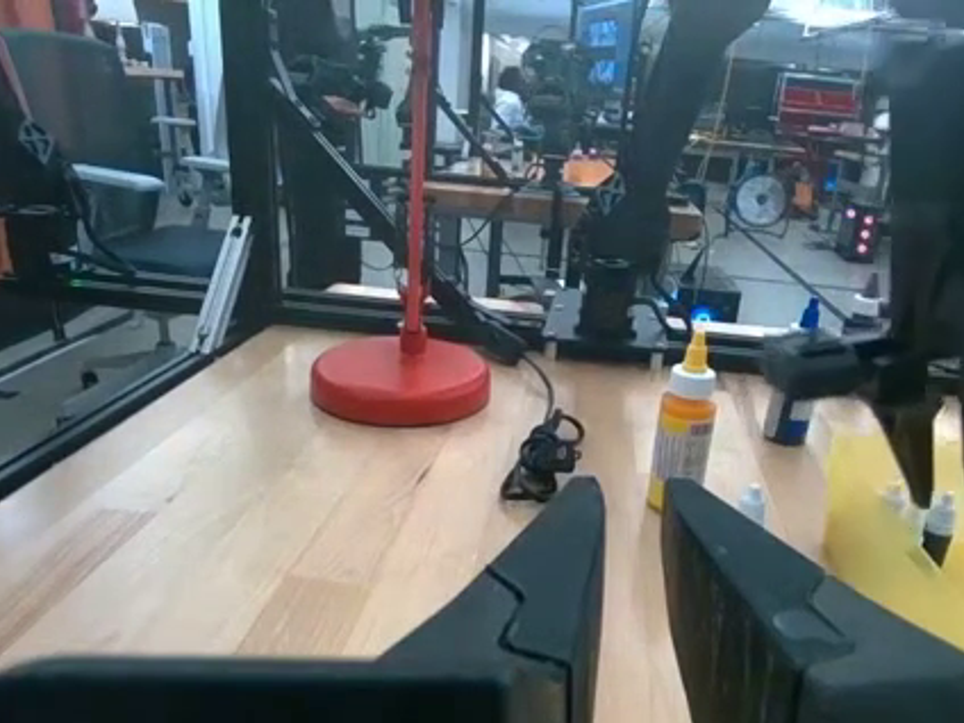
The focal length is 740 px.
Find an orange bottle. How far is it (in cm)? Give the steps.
Position in the image: (687, 408)
Edges: (659, 417), (713, 425)
Apparent size = √((713 − 659)² + (425 − 417)²) = 55 px
Actual size ≈ 3.3 cm
Distance = focal length × actual size / apparent size = 740 × 3.3 / 55 = 44.4 cm
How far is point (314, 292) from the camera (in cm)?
82.5
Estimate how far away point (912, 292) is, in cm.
33.8
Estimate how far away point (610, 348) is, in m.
0.74
